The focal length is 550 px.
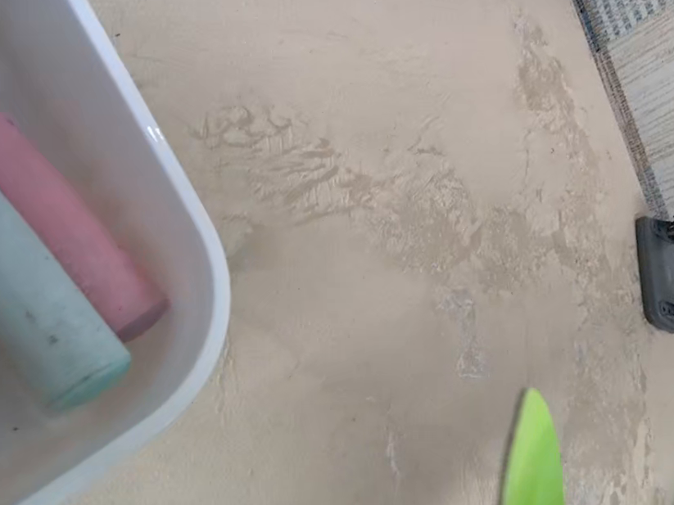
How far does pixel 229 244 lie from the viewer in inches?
10.89

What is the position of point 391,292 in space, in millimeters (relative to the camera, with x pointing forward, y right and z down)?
(315, 32, 22)

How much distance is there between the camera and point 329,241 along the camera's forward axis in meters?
0.30

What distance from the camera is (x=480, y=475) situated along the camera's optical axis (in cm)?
30.8

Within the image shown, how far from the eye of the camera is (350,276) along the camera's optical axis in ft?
1.00

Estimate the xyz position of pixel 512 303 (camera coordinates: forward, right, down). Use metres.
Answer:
(0.361, 0.120, 0.032)

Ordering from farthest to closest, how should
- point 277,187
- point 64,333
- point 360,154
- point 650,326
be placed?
1. point 650,326
2. point 360,154
3. point 277,187
4. point 64,333

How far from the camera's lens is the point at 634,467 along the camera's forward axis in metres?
0.38

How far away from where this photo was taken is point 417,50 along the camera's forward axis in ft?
1.25

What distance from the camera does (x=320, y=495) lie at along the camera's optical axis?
0.26 m

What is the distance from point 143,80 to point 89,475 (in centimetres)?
16.5

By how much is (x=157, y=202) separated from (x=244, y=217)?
75 millimetres

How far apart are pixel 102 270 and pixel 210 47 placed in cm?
13.9

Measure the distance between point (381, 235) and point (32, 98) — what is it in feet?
0.53

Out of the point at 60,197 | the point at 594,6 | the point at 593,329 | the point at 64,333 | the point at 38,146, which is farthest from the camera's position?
the point at 594,6

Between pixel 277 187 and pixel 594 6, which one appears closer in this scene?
pixel 277 187

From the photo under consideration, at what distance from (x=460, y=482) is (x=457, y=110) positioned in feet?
0.77

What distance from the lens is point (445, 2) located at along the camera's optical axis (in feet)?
1.36

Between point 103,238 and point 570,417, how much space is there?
302 millimetres

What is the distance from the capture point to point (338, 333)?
0.956 ft

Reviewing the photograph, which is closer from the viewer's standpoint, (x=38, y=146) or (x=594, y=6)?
(x=38, y=146)

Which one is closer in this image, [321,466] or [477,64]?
[321,466]

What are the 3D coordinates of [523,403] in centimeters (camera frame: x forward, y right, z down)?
(11.1, 4.0, 3.0)
